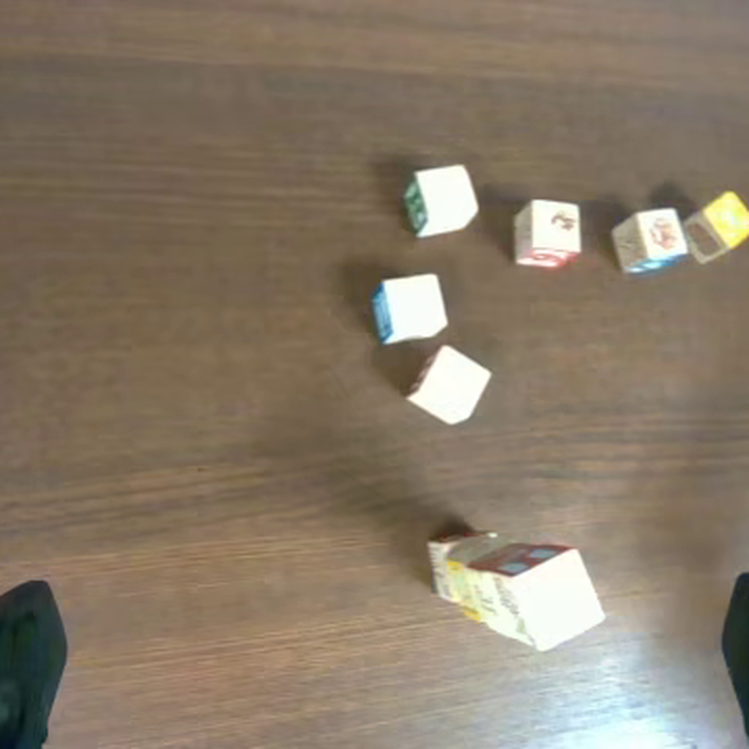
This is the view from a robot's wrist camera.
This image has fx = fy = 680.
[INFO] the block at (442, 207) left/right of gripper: right
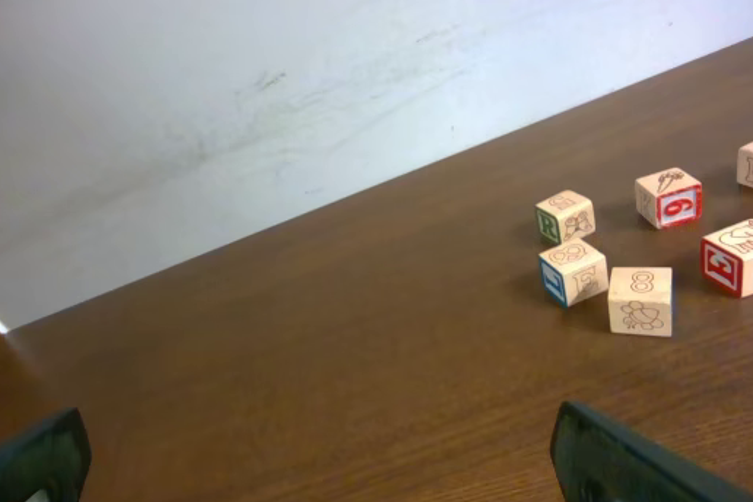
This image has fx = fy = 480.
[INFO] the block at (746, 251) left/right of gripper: right
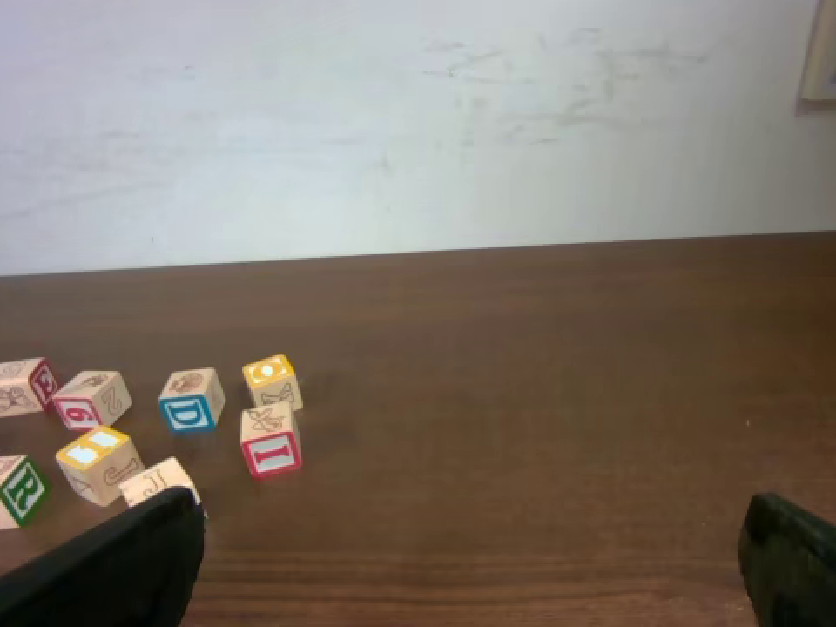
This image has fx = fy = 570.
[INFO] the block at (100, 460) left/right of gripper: left
